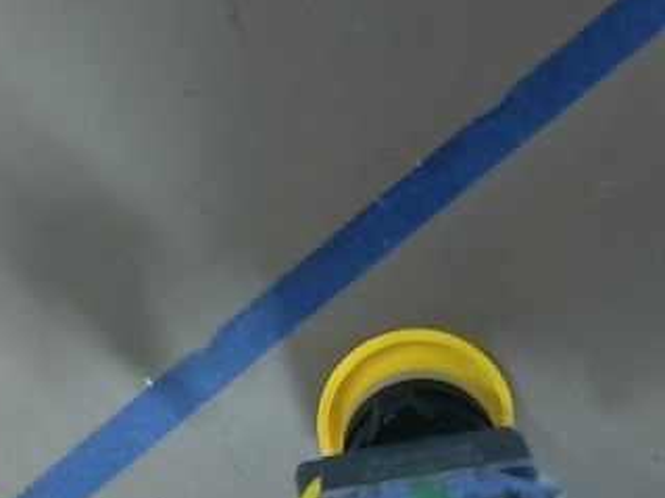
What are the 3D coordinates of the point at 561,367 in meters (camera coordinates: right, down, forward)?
(0.046, 0.024, 0.198)

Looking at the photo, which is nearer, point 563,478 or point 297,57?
point 297,57

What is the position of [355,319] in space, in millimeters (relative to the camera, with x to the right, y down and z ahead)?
(5, 14, 195)

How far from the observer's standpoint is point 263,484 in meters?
0.20

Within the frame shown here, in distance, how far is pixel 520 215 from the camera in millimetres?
190

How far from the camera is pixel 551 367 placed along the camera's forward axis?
198mm

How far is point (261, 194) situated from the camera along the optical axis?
18.9 centimetres

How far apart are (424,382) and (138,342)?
5.8 centimetres

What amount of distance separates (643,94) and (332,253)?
67 mm

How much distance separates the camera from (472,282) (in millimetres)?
193

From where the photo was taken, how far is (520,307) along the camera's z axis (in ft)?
0.64

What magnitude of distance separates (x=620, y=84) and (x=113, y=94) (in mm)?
97

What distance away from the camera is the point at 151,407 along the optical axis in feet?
0.66

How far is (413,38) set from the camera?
0.18 meters

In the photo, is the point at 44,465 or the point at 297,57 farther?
the point at 44,465

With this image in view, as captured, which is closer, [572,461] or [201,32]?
[201,32]

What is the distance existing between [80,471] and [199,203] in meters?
0.06

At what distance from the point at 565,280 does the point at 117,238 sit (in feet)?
0.29

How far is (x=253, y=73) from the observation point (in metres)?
0.18

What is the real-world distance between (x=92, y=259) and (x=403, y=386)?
0.07 meters

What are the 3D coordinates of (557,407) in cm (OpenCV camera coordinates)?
(4.6, 3.2, 20.0)
